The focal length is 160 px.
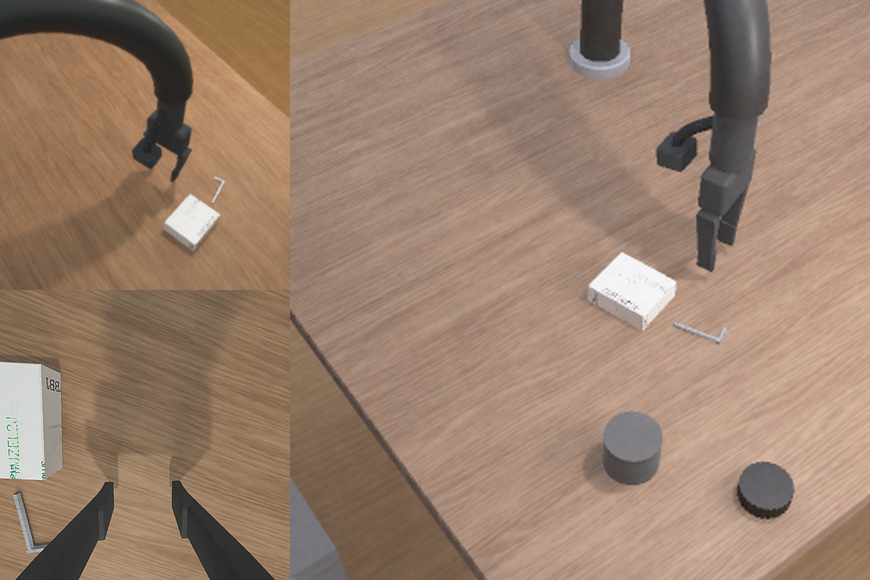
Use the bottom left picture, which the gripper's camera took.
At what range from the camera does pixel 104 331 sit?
126mm

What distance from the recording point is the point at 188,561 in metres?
0.157

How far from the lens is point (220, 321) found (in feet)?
0.415

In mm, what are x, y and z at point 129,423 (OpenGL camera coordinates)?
(-13, 10, -137)

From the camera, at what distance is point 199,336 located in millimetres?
128

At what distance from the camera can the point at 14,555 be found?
15.3 cm

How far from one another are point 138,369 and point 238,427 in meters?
0.097

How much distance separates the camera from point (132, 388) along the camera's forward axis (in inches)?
5.22

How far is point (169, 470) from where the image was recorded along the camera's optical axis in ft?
0.469

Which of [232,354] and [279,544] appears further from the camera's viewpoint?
[279,544]

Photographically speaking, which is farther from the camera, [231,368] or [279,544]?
[279,544]

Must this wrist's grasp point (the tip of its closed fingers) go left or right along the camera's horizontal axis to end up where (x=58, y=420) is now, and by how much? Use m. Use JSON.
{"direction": "left", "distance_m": 0.067}

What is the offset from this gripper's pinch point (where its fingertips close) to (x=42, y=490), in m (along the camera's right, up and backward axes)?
(-0.089, -0.003, -0.020)

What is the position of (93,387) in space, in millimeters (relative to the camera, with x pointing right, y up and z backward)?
(-42, 39, -132)

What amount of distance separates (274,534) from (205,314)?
0.204 m

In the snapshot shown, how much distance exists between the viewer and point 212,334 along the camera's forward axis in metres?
0.128

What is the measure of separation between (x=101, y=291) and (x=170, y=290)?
0.052 metres

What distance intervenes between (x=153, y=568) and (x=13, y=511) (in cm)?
14.0

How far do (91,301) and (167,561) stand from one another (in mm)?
233

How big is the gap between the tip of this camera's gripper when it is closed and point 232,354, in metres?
0.131

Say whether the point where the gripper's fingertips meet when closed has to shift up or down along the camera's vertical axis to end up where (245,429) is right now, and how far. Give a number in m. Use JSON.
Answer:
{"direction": "up", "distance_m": 0.050}

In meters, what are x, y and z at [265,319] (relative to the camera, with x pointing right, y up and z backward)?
(0.094, 0.090, -0.127)

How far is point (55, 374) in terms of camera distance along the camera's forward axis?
12.1 centimetres

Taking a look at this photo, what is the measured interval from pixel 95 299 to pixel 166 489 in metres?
0.163
